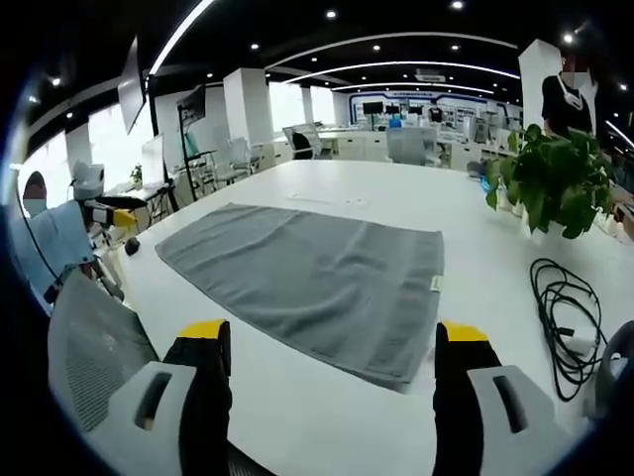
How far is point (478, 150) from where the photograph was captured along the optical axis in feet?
6.502

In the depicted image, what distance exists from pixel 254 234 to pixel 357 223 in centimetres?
25.0

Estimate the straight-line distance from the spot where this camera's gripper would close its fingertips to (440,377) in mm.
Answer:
75

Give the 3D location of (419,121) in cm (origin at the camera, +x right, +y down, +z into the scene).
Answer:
(153.8, -179.4, 287.8)

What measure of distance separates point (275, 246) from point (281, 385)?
0.294 m

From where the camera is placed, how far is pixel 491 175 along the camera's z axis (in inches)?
17.02

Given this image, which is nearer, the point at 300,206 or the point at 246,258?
the point at 246,258

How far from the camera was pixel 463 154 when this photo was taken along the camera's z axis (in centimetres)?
210.6

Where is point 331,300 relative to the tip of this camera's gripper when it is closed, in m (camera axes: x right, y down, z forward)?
(-0.004, 0.048, 0.167)

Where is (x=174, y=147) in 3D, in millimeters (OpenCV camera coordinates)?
(-3606, -1974, 3731)

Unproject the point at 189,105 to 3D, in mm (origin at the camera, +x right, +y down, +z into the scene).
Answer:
(-1386, -1264, 1504)

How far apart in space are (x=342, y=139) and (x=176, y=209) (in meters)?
2.575

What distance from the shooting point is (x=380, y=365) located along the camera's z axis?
197 millimetres

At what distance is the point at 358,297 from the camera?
0.294 meters

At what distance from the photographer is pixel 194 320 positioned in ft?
0.869

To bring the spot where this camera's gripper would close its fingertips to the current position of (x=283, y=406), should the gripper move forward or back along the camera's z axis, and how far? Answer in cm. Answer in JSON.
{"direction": "forward", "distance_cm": 3.3}

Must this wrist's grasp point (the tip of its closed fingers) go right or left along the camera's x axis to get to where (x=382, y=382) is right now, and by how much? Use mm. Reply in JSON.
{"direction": "right", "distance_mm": 50}

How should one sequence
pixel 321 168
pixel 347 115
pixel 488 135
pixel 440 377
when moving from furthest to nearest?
1. pixel 347 115
2. pixel 488 135
3. pixel 321 168
4. pixel 440 377

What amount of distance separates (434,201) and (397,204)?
0.125 metres

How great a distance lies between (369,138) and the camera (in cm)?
264.3

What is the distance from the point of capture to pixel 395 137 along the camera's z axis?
221.3cm

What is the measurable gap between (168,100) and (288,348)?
5.769 m

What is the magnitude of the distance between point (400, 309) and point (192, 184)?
2.227 m

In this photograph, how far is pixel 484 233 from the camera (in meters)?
0.394

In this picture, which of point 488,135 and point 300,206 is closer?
point 300,206

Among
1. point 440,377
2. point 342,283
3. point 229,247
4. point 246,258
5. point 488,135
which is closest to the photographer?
point 440,377

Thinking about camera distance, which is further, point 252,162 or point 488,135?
point 252,162
